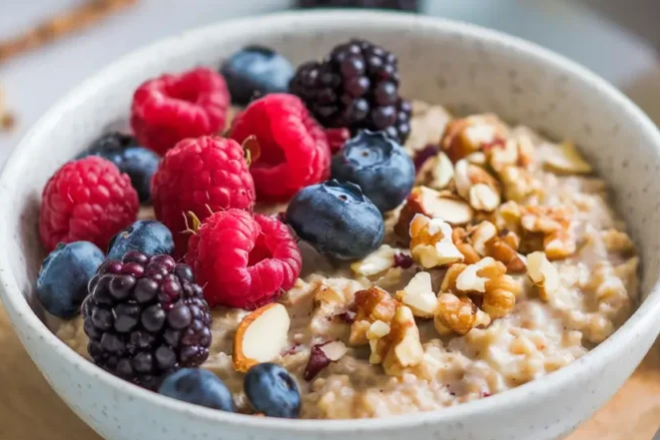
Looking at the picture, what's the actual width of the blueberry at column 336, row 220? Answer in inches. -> It's about 0.7 in across.
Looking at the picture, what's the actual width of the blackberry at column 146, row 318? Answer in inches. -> It's about 0.8 in across.
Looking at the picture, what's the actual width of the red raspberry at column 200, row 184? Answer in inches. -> It's about 0.8 in across.
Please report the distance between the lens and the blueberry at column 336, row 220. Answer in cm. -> Somewhere near 24.7 cm.
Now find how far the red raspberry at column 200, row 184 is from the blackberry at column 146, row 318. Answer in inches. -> approx 1.4 in
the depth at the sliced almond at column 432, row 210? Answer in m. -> Maybe 0.264 m.
